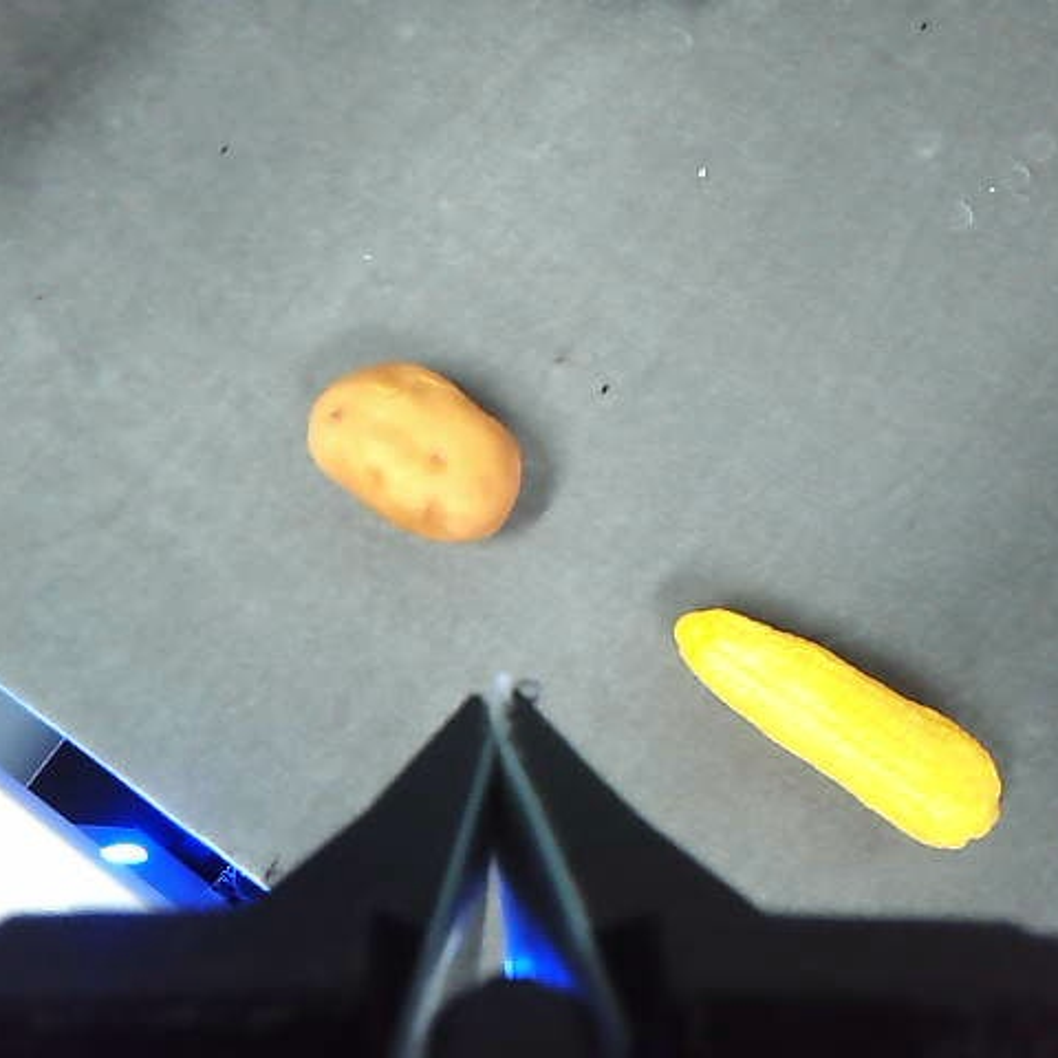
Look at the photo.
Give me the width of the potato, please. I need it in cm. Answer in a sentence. Width-wise, the potato comes in at 5.9 centimetres.
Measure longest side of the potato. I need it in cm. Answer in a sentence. The longest side of the potato is approximately 9.0 centimetres.
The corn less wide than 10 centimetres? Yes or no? Yes
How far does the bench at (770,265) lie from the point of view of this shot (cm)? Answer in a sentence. The distance between the lens and the bench is 45.3 centimetres.
